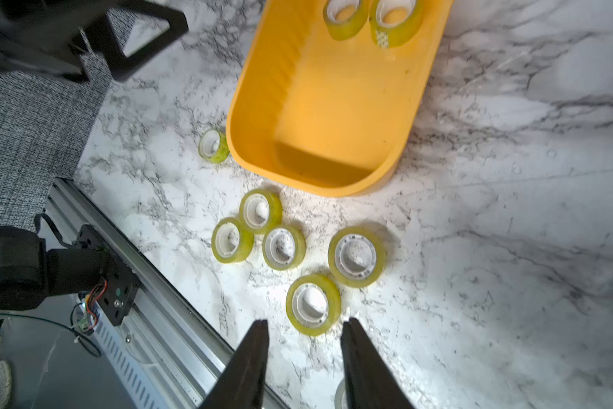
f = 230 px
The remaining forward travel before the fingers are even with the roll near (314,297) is 0.10 meters.
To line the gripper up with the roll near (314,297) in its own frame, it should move 0.01 meters right and 0.09 meters down.
